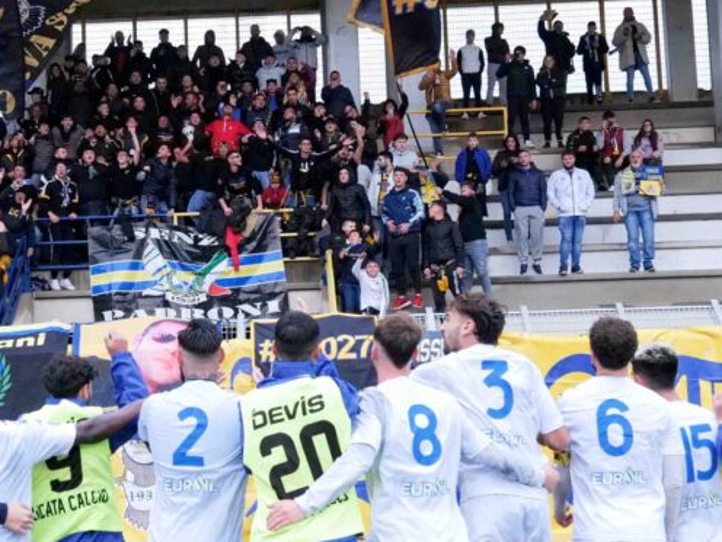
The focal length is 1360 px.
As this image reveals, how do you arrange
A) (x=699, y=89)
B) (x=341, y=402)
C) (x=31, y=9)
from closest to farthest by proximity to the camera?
1. (x=341, y=402)
2. (x=31, y=9)
3. (x=699, y=89)

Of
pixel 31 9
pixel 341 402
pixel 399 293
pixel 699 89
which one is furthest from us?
pixel 699 89

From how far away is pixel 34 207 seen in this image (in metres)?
20.1

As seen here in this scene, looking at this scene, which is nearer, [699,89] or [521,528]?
[521,528]

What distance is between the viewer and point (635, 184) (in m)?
21.1

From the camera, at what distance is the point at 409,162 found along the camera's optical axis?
2082 centimetres

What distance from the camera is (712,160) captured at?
83.7 feet

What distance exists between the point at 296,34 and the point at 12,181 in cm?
781

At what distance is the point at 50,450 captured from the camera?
599 cm

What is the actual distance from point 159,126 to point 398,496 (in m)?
17.6

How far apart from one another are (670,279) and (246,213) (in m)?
6.47

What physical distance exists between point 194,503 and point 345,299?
12495mm

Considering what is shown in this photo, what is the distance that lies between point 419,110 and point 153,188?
753 cm

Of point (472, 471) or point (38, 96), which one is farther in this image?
point (38, 96)

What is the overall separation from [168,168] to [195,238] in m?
2.77

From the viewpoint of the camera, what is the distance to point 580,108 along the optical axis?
27.7 m

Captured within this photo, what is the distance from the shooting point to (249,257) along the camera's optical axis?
1785cm

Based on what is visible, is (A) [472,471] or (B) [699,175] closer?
(A) [472,471]

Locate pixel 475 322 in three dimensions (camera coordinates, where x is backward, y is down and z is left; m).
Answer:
(-6.32, 0.24, -0.53)

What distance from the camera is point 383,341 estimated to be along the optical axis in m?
6.11

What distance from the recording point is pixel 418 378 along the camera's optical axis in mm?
6241

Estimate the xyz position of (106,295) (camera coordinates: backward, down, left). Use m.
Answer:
(-17.43, 0.31, 3.28)

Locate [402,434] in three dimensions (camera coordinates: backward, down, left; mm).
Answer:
(-5829, 704, -177)
